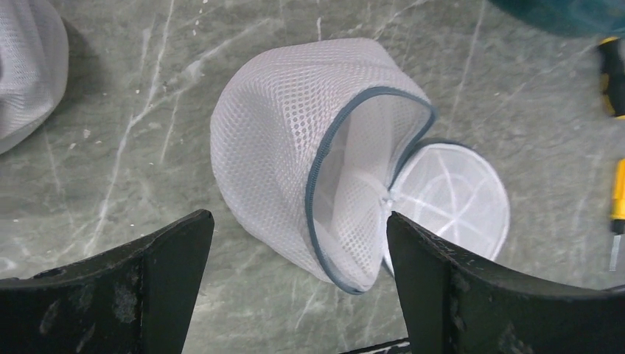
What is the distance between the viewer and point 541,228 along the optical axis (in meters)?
0.38

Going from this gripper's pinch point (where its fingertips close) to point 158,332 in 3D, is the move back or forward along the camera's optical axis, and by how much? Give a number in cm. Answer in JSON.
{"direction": "back", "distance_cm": 5.3}

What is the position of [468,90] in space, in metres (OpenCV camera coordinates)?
(0.172, -0.097, 0.347)

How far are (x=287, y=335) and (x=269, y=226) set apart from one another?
11.4cm

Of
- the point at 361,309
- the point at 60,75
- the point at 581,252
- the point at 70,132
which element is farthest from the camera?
the point at 581,252

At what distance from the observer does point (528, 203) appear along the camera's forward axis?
371 millimetres

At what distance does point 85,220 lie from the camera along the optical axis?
0.780ft

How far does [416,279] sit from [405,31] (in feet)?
0.95

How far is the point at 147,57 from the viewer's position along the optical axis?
25.2cm

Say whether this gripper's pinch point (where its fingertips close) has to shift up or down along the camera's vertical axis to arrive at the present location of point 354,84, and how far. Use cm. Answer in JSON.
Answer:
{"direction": "up", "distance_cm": 6.8}

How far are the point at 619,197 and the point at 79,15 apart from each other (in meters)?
0.62

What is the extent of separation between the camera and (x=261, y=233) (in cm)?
24.4

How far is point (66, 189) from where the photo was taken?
234 millimetres

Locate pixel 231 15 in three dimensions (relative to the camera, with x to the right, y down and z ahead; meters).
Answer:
(-0.069, -0.140, 0.272)

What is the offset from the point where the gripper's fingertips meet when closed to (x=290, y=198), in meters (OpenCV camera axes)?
(-0.006, -0.007, 0.030)

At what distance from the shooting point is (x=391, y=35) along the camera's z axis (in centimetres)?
31.9

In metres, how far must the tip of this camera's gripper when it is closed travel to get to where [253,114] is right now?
0.09

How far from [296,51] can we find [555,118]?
0.35 m

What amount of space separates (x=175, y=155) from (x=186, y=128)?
0.078ft

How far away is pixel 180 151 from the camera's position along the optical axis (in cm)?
25.8

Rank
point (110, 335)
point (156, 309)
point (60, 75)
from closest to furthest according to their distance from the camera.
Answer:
point (110, 335) < point (156, 309) < point (60, 75)

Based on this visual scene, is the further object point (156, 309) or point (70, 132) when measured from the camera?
point (70, 132)

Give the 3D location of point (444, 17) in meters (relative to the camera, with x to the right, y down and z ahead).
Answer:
(0.142, -0.173, 0.338)

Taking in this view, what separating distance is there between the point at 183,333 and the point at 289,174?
3.59 inches

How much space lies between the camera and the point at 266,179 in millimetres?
217

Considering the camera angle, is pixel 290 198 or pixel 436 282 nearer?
pixel 436 282

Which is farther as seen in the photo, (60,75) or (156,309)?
(60,75)
